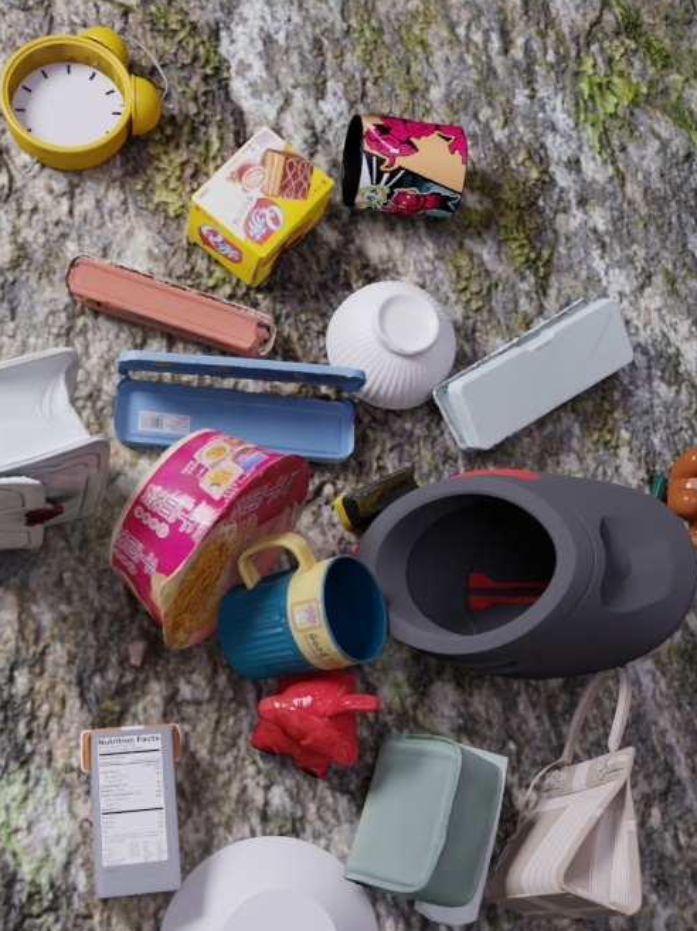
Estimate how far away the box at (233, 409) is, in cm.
109.3
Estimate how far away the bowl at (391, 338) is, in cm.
114.9
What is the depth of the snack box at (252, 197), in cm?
115.1
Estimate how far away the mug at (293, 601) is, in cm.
99.7
